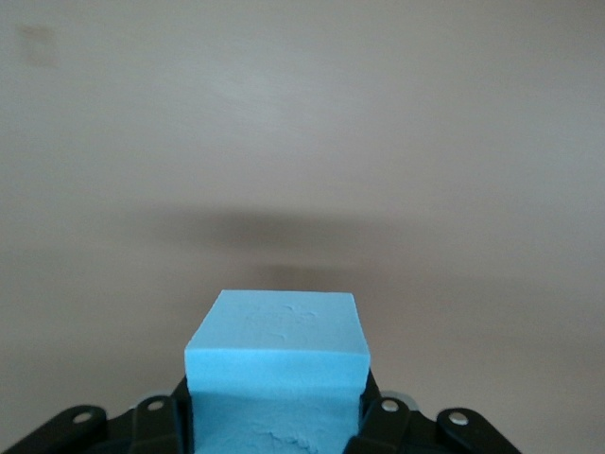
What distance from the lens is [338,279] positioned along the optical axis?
0.336m

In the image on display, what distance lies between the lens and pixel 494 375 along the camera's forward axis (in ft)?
1.240

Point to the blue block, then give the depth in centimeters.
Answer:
(276, 363), 11.8 centimeters

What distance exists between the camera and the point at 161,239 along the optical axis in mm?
311

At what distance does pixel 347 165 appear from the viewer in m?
0.313

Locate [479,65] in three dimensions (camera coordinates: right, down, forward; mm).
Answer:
(146, -138, 304)

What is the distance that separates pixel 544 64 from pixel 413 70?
115mm

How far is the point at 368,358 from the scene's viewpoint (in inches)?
4.68

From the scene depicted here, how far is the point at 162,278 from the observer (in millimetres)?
319

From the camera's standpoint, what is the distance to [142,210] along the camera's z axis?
304mm

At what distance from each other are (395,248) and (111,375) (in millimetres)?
286

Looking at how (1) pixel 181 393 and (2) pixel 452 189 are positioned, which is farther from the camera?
(2) pixel 452 189

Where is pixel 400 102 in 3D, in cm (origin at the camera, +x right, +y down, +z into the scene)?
(7.9, -10.7, 30.5)

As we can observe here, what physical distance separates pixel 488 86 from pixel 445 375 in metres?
0.278

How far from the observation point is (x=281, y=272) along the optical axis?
329 millimetres

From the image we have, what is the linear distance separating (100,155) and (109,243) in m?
0.073

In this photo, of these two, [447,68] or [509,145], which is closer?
[447,68]

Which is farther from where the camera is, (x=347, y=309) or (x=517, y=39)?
(x=517, y=39)
